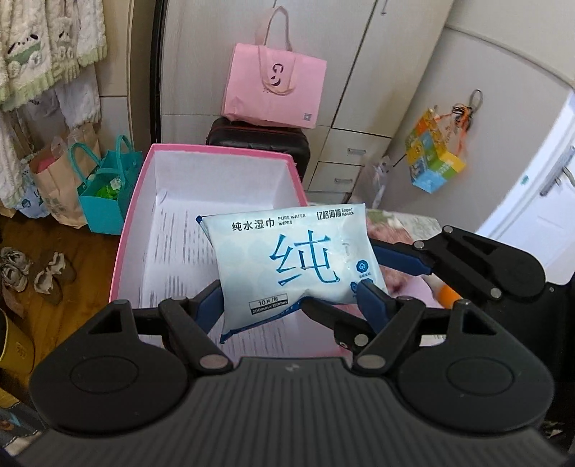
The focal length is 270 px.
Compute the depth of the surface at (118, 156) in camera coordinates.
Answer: 0.732 m.
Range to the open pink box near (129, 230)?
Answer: 0.243 m.
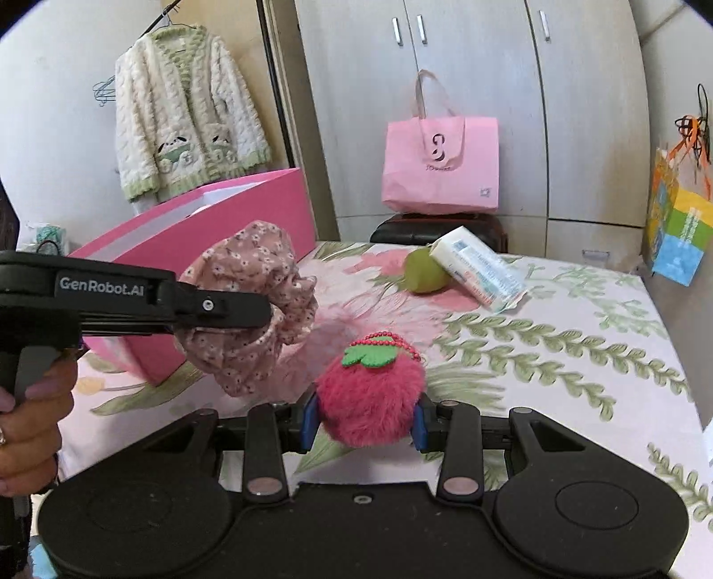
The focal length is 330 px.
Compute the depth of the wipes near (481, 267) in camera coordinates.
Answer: 0.254 m.
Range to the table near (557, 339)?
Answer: 0.217 m.
